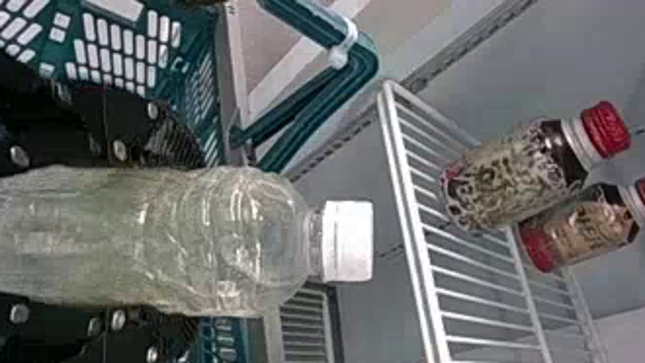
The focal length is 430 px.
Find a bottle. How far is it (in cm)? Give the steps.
Pixel: (198, 242)
Edge pixels: (178, 311), (180, 172)
Span in pixels = √((180 - 178)² + (311 - 172)²) = 139 px
Real span ≈ 5.1 cm
Depth = focal length × real span / span in pixels = 430 × 5.1 / 139 = 15.8 cm
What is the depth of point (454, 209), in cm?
33.7
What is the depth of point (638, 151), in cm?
52.2
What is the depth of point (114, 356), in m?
0.13
